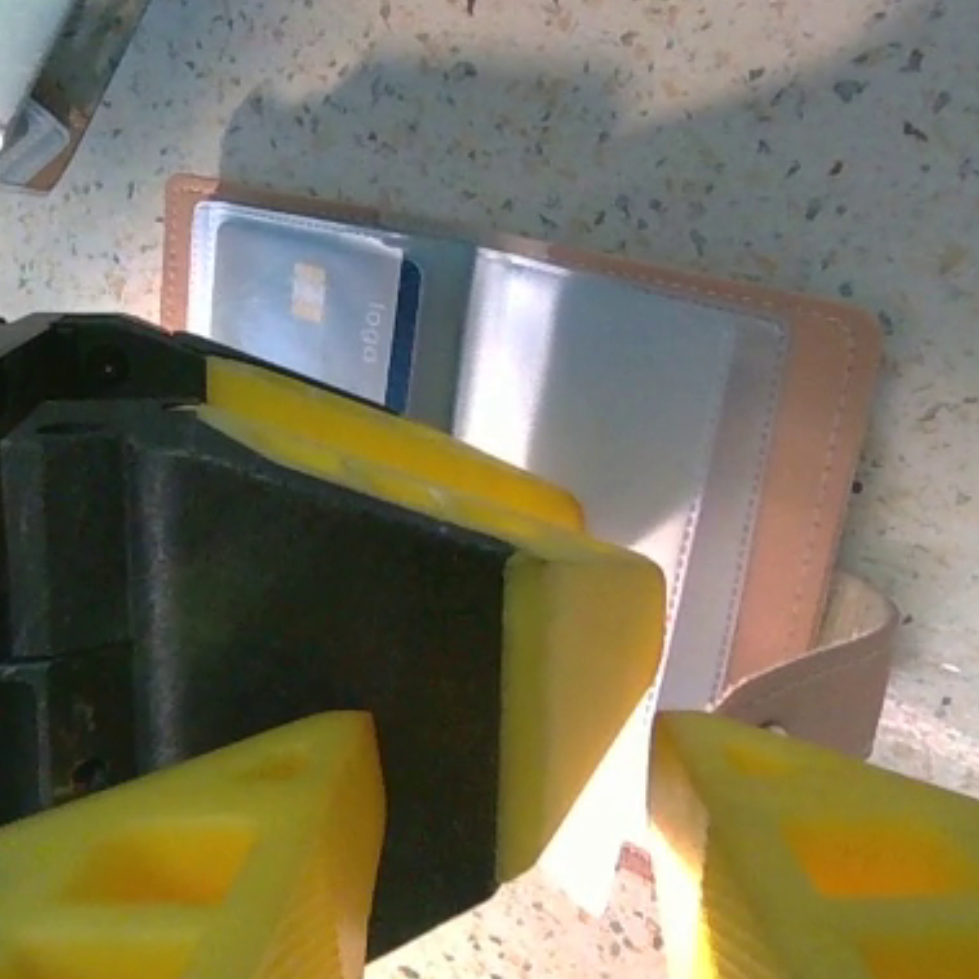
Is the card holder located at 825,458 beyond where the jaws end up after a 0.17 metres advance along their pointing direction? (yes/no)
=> no
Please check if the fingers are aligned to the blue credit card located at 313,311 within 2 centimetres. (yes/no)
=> no
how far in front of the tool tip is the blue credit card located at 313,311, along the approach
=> roughly 11.6 centimetres
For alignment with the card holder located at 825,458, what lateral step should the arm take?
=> right 5.0 centimetres
